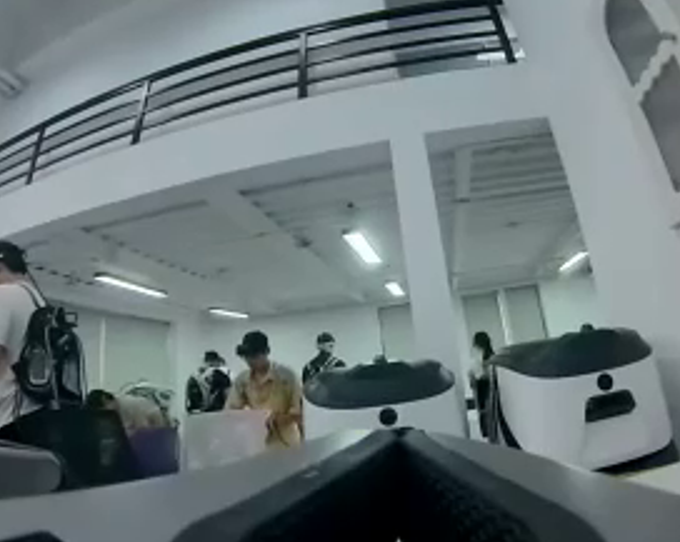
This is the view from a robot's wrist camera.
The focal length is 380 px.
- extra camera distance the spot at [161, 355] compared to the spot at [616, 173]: 5.59 m
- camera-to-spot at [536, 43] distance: 1.84 m
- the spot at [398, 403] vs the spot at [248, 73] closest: The spot at [398, 403]
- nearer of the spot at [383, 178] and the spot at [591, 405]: The spot at [591, 405]
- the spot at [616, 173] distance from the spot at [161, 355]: 7.43 m
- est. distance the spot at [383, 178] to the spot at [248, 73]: 1.47 m
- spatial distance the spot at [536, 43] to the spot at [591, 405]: 2.06 m
